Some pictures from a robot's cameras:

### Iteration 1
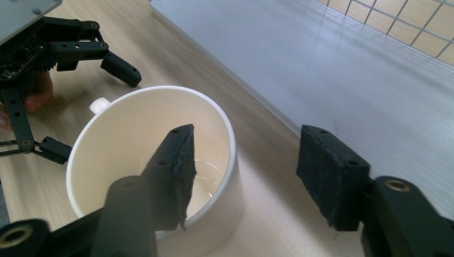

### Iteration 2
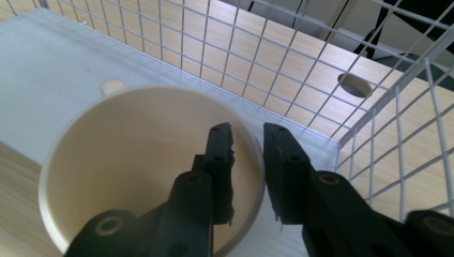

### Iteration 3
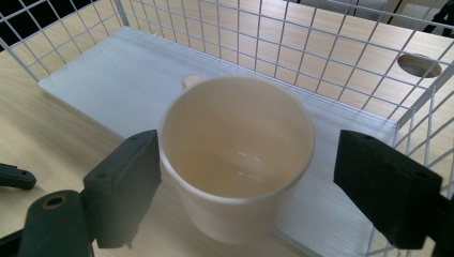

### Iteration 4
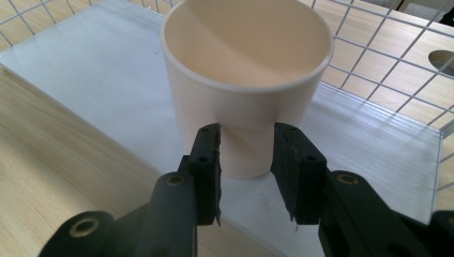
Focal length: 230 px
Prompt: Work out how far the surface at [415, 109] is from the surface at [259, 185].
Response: 18.1 centimetres

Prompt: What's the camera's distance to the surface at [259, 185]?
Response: 16.1 centimetres

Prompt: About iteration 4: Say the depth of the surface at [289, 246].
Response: 14.1 centimetres

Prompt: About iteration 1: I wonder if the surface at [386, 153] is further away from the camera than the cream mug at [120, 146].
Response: yes

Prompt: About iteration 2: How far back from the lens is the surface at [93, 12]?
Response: 32.9 centimetres

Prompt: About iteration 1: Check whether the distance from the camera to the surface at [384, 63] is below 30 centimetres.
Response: yes

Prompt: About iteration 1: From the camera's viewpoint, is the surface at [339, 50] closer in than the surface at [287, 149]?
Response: no

